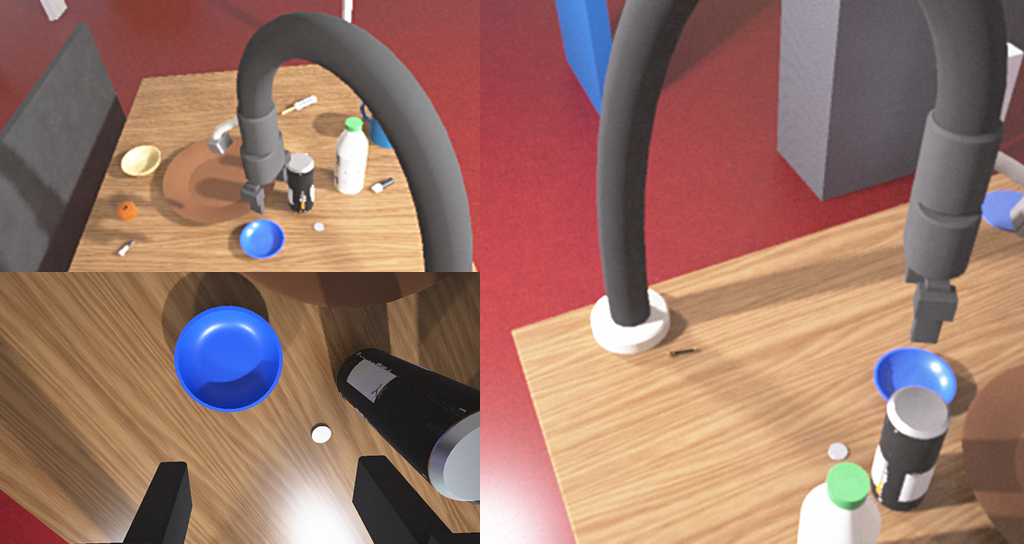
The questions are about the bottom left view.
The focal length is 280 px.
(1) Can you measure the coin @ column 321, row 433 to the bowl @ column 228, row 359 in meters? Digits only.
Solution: 0.117
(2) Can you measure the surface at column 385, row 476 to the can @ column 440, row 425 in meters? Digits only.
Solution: 0.058
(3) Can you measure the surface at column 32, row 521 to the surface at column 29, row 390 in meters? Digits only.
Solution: 1.332
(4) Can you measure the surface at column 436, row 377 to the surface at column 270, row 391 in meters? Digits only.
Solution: 0.116
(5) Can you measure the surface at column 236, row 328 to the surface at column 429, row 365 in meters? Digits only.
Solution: 0.177
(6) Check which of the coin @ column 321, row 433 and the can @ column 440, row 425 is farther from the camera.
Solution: coin
